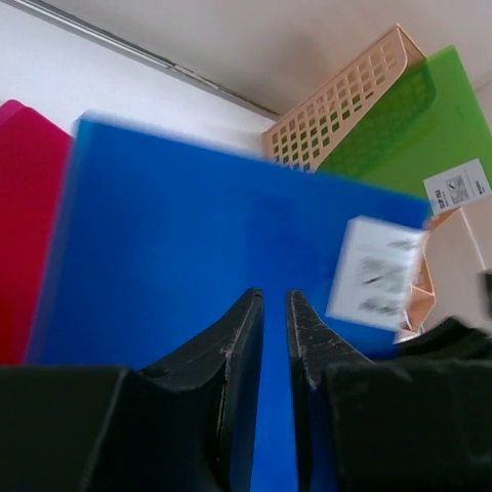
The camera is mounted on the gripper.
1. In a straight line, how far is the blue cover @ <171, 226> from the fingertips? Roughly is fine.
around 5 inches
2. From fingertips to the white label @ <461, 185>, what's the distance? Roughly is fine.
around 16 inches
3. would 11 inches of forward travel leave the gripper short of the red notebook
no
